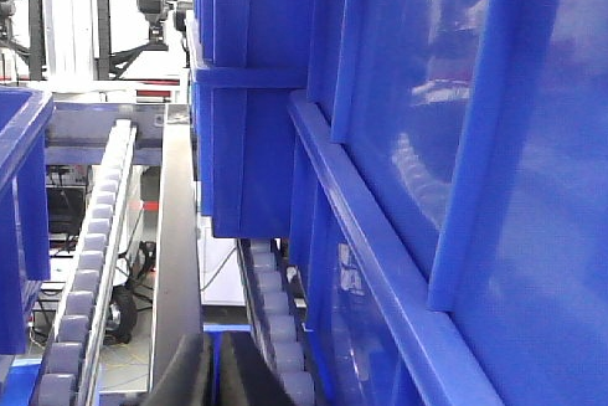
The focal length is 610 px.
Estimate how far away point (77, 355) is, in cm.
47.9
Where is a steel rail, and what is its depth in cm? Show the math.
Pixel: (176, 270)
Endpoints: (156, 255), (197, 257)
Span in the image = √((197 − 156)² + (257 − 255)²) = 41 px
Real span ≈ 3.9 cm
Depth = focal length × real span / span in the image = 610 × 3.9 / 41 = 58.0 cm
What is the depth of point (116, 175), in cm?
83.3
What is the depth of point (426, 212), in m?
0.277
